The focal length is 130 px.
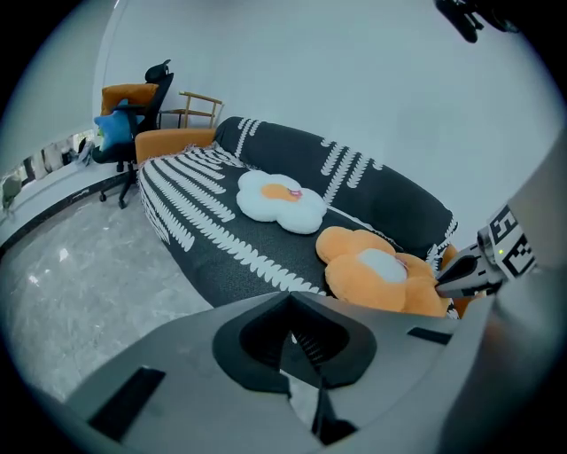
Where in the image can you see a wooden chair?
(200, 105)

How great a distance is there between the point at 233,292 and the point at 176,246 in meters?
0.216

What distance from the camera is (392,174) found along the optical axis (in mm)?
471

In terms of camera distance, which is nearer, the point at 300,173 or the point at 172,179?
the point at 172,179

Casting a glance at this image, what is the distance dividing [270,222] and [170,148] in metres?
0.810

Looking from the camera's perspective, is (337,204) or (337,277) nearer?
(337,277)

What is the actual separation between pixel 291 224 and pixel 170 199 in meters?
0.389

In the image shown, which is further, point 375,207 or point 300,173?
point 300,173

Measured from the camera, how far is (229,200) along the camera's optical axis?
405 mm

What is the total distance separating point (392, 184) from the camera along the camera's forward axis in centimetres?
47.0

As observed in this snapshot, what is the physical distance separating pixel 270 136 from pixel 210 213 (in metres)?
0.581

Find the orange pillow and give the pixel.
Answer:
(376, 270)

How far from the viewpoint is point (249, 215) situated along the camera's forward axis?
34.5 cm

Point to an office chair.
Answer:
(132, 114)

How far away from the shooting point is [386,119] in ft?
1.358

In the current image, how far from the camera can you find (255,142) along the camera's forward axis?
71.2cm

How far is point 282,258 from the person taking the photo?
0.950 ft

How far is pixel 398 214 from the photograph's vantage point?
47.7 cm

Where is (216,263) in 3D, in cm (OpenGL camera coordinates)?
(-14.2, -7.6, -25.1)

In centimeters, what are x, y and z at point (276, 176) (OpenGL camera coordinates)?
(-3.7, 20.1, -51.0)

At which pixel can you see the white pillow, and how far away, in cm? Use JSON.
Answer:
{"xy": [282, 200], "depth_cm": 37.5}
